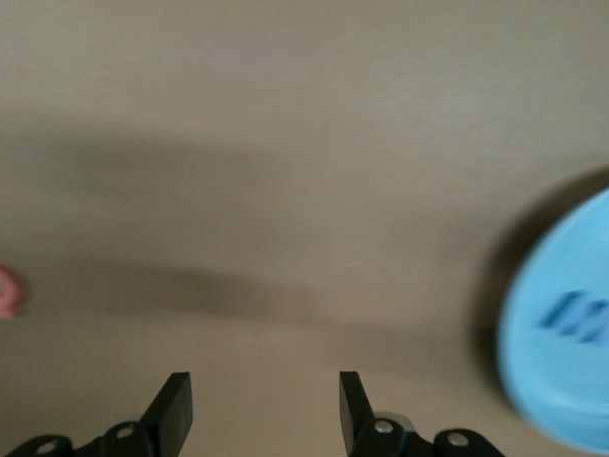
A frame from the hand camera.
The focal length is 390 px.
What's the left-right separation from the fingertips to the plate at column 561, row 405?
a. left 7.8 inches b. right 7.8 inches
b
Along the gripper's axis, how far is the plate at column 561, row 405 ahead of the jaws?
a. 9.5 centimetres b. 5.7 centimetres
a
